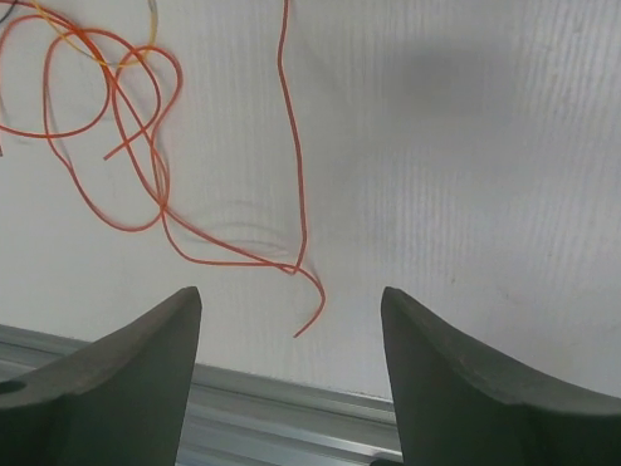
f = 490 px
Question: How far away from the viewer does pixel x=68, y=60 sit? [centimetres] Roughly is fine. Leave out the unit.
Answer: 28

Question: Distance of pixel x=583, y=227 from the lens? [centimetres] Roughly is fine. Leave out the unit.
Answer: 24

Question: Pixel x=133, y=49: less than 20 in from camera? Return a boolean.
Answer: True

